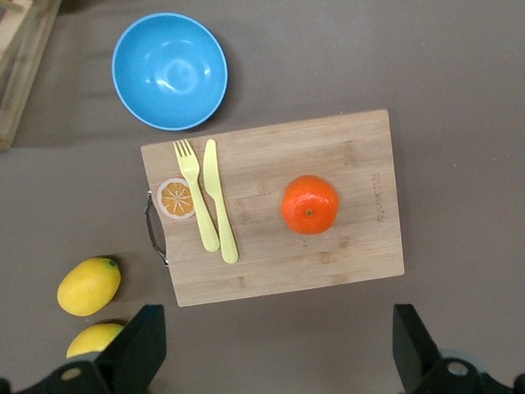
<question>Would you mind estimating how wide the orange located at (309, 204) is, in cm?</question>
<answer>6.9cm.</answer>
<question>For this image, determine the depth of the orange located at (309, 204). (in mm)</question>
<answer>466mm.</answer>
